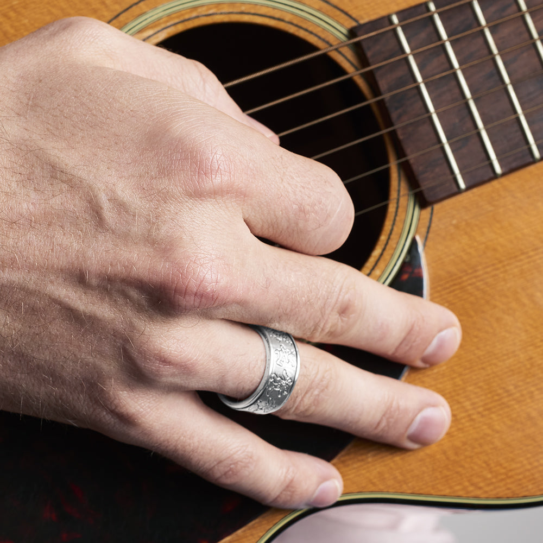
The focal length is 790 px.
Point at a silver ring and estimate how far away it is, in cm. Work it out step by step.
Location: (272, 375)
Edge pixels: (256, 412), (289, 334)
Apparent size = √((289 - 256)² + (412 - 334)²) = 85 px
True size ≈ 2.1 cm
Depth = focal length × true size / apparent size = 790 × 2.1 / 85 = 19.5 cm
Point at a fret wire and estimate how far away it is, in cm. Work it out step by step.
Location: (429, 105)
Edge pixels: (393, 13), (463, 189)
Apparent size = √((463 - 393)² + (189 - 13)²) = 189 px
True size ≈ 5.6 cm
Depth = focal length × true size / apparent size = 790 × 5.6 / 189 = 23.4 cm
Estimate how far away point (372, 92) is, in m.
0.236
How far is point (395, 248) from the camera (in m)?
0.235
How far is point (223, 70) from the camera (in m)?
0.261
